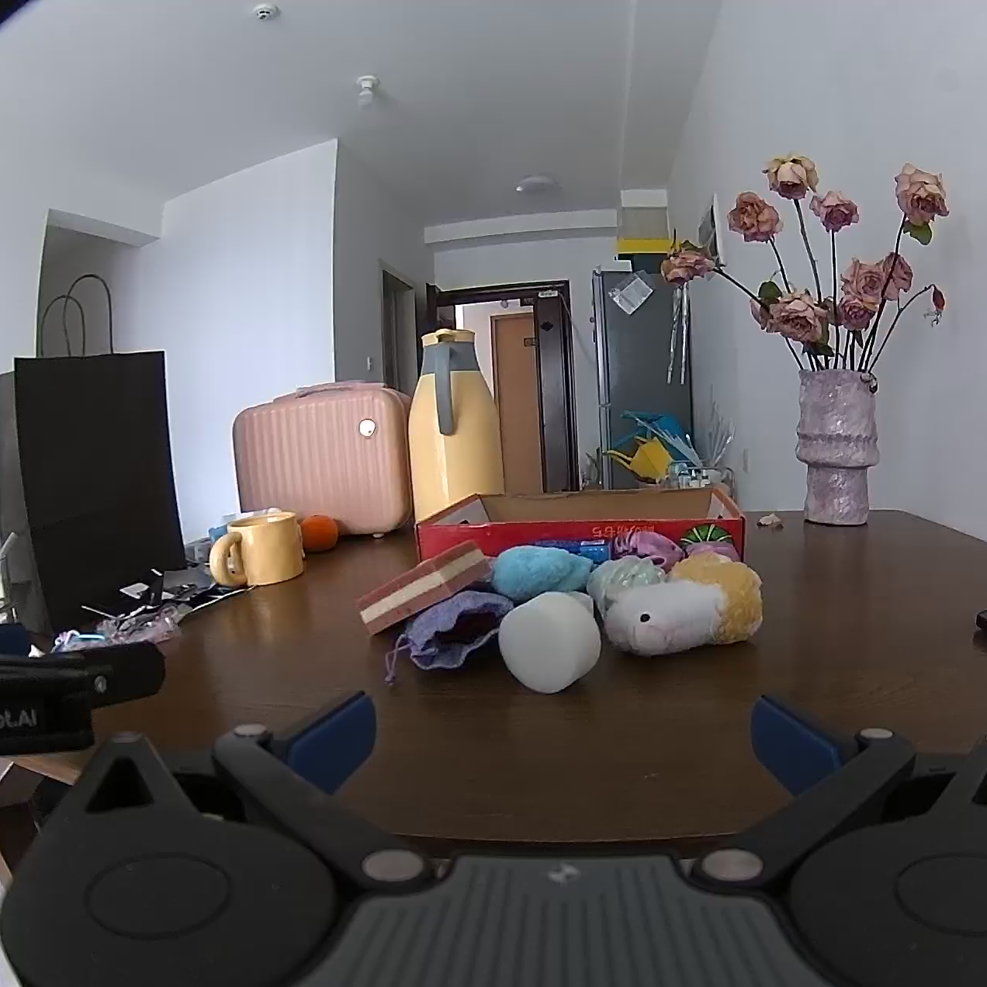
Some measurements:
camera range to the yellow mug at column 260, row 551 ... 63.5 cm
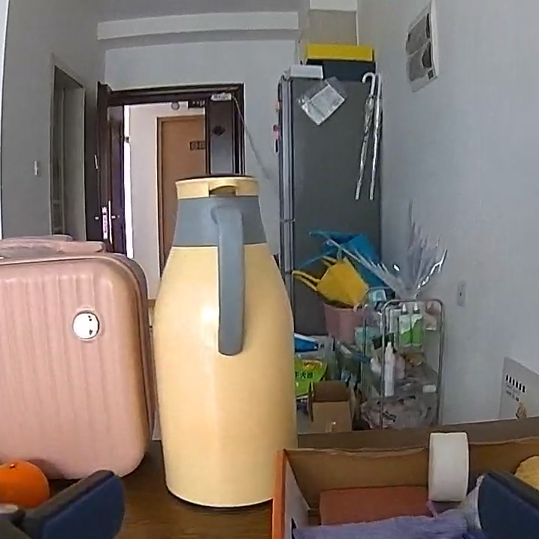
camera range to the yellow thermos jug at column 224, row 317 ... 45.6 cm
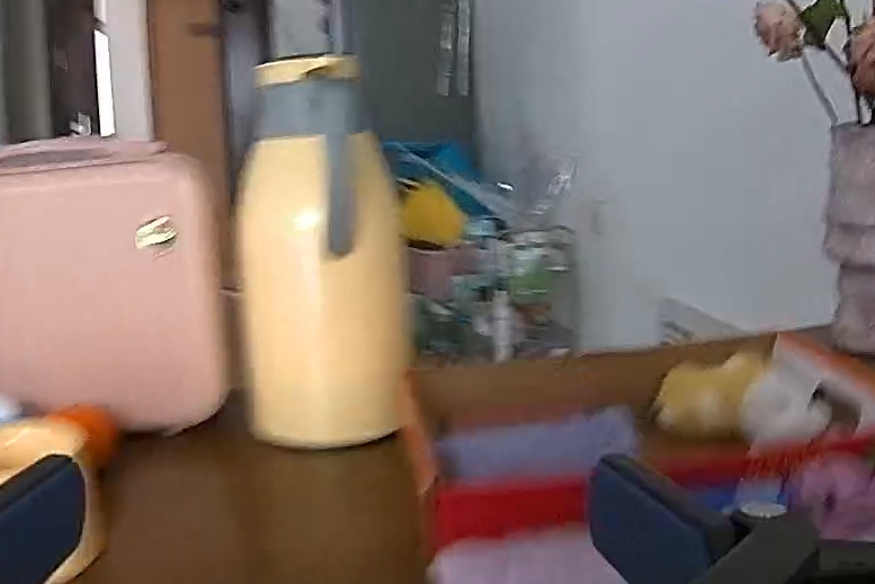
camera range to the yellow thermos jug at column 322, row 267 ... 64.4 cm
